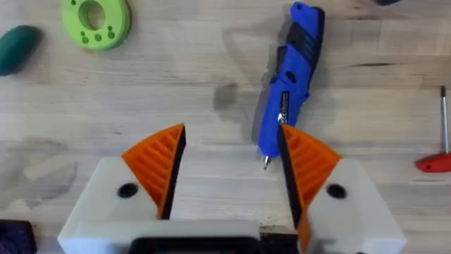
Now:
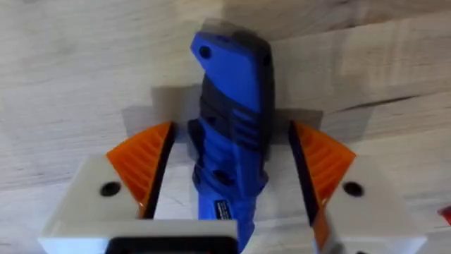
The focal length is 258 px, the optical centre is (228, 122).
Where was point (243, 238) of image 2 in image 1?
[294, 118]
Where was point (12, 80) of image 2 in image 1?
[193, 16]
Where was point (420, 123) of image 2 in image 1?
[395, 83]
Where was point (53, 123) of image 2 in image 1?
[199, 44]
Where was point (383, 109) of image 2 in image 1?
[375, 69]
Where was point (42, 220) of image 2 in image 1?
[155, 115]
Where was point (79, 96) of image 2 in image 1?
[220, 31]
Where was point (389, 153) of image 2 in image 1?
[378, 101]
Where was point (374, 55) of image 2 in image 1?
[370, 36]
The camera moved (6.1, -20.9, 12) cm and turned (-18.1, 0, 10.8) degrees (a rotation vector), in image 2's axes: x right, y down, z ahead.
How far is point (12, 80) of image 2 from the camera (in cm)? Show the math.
Same point in image 1: (193, 16)
Lens distortion: small
With the camera's turn undone = (193, 16) rotated by (18.1, 0, -10.8) degrees = (154, -86)
Shift in y = -86 - 80 = -166 px
Pixels from centre = -86 - 122 = -208 px
Depth = (focal length × move down - pixels from centre × move ahead) / shift = (258 × (-20.9) - (-208) × 12) / (-166) = (-5392.2 - (-2496)) / (-166) = -2896.2 / (-166) = 17.4 cm
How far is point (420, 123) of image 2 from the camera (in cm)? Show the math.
Same point in image 1: (395, 83)
Lens distortion: small
With the camera's turn undone = (395, 83) rotated by (18.1, 0, -10.8) degrees = (397, -44)
Shift in y = -44 - 123 = -167 px
Pixels from centre = -44 - 122 = -166 px
Depth = (focal length × move down - pixels from centre × move ahead) / shift = (258 × (-20.9) - (-166) × 12) / (-167) = (-5392.2 - (-1992)) / (-167) = -3400.2 / (-167) = 20.4 cm
